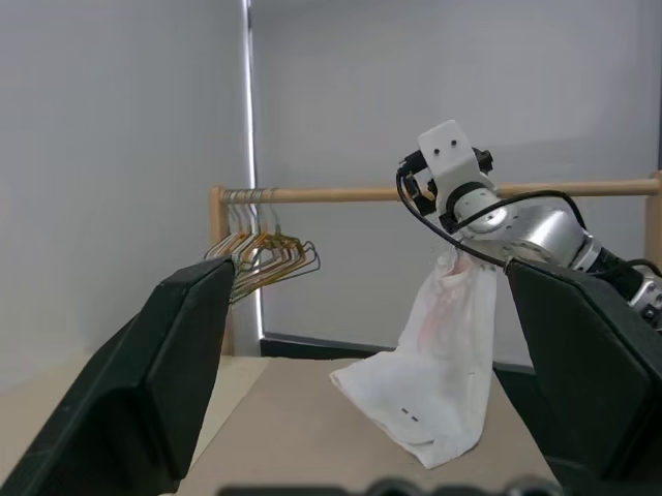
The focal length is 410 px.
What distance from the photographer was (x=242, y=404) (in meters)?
0.60

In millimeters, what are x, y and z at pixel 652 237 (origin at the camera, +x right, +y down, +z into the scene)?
(493, -18, 618)

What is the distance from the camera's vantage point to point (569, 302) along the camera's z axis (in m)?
0.08

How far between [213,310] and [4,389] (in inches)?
30.27

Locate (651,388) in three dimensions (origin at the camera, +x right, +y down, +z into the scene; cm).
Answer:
(4.7, 2.1, 6.0)

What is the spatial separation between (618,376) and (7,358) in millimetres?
819

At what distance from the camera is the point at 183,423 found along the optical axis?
0.07 metres

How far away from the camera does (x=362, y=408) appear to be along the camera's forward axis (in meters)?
0.57

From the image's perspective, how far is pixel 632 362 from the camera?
62 mm

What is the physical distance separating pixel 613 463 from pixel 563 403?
0.01 metres

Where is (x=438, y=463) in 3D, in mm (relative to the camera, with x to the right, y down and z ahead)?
(117, 236, 444)

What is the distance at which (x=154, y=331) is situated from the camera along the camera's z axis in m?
0.07

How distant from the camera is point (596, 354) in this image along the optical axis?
0.07 meters

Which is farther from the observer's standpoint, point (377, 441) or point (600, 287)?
point (377, 441)

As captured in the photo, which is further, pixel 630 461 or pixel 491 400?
pixel 491 400

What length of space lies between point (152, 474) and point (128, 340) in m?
0.02

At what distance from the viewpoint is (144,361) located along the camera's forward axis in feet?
0.20

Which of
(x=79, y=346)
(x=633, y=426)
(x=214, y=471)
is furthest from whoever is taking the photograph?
(x=79, y=346)

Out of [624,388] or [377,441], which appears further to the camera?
[377,441]

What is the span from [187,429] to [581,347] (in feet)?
0.24

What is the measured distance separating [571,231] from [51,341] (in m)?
0.82

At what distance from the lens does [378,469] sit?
1.440ft

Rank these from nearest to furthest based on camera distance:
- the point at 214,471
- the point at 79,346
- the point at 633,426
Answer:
the point at 633,426, the point at 214,471, the point at 79,346
